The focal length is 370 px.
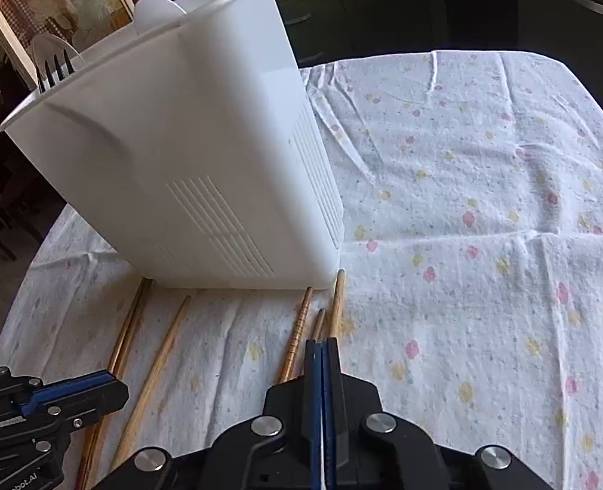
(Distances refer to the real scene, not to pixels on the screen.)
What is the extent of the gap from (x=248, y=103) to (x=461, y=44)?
146.6 cm

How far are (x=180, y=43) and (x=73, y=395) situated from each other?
6.48 inches

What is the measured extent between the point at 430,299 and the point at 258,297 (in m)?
0.099

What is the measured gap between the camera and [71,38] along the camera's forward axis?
96.1 centimetres

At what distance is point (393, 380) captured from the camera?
163 millimetres

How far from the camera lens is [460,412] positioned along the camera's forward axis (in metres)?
0.143

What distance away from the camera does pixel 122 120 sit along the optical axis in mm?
120

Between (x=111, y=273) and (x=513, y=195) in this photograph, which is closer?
(x=513, y=195)

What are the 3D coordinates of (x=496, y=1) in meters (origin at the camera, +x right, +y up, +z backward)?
(0.538, 0.699, -0.762)

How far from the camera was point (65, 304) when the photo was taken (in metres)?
0.278

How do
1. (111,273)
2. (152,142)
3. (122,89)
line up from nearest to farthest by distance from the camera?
(122,89) → (152,142) → (111,273)

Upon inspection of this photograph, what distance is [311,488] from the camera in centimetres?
6.5

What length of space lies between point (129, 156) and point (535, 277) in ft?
0.666

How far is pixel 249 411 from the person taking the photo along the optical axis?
175 mm

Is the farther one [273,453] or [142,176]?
[142,176]

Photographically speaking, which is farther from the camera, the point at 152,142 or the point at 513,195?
the point at 513,195

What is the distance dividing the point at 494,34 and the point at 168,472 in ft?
4.049

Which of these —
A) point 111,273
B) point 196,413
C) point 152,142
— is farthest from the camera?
point 111,273

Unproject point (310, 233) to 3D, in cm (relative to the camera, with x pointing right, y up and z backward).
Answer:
(0.4, 0.5, -16.7)

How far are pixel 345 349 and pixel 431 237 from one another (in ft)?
0.272

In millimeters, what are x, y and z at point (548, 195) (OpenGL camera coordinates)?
(156, 34, -194)

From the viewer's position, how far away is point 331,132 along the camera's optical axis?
0.982 feet

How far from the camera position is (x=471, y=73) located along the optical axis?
30.4 centimetres
